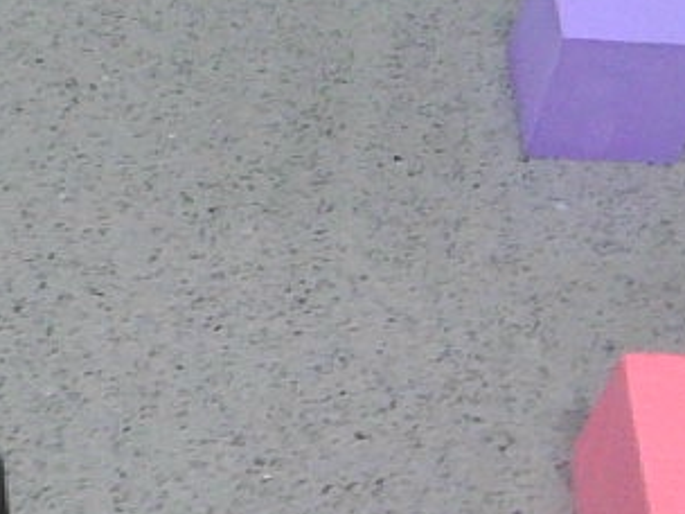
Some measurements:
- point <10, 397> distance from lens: 340 mm
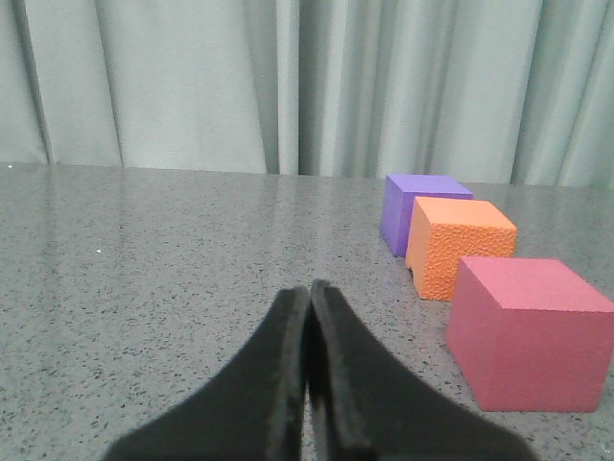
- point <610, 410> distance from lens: 243 mm
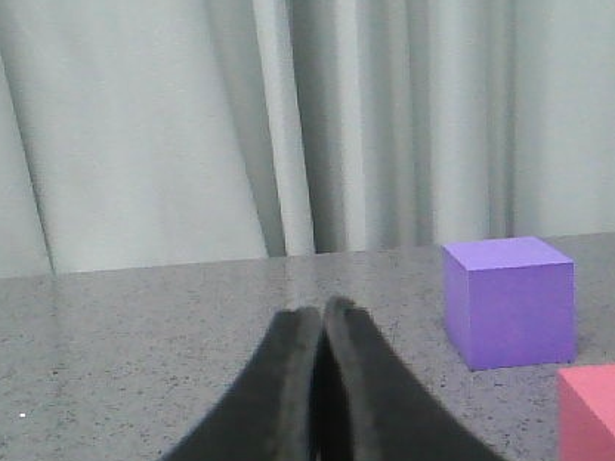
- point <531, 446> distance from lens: 339 mm
